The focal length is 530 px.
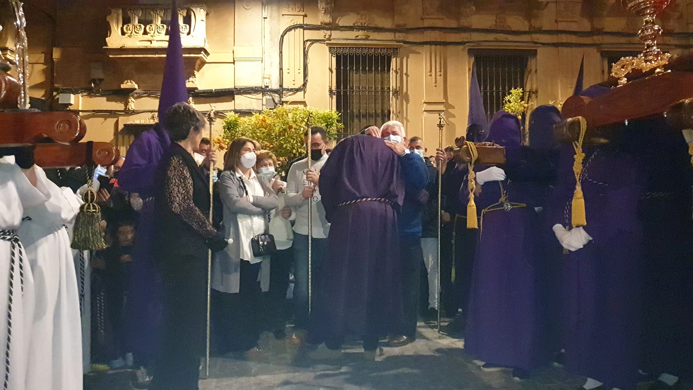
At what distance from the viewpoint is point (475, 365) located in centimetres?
436

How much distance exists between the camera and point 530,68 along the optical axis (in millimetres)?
12711

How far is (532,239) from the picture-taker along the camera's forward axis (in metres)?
4.05

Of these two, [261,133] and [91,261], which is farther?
[261,133]

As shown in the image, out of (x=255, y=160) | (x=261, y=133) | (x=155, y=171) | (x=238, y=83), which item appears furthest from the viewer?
(x=238, y=83)

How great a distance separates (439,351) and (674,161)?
2.48 meters

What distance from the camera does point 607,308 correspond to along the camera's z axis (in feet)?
11.2

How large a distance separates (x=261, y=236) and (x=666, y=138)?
3188 mm

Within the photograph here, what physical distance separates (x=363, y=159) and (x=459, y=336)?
2.11m

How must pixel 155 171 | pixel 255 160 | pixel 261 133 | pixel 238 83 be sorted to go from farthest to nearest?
1. pixel 238 83
2. pixel 261 133
3. pixel 255 160
4. pixel 155 171

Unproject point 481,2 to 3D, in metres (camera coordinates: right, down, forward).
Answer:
(3.17, -4.53, 12.51)

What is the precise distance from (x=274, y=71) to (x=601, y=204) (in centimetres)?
965

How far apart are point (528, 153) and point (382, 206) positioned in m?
1.30

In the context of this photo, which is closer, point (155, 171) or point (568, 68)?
point (155, 171)

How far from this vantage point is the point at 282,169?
6328mm

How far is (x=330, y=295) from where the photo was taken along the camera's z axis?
4512 millimetres

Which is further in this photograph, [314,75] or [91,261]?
[314,75]

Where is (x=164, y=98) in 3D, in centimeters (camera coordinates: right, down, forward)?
(-147, -78, 431)

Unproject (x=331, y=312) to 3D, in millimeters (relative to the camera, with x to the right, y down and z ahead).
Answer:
(-126, 984, 4473)

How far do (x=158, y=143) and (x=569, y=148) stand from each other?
310 centimetres

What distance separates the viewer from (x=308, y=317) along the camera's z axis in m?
5.22

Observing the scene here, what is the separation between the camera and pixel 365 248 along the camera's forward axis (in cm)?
450

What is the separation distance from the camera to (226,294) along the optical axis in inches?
187
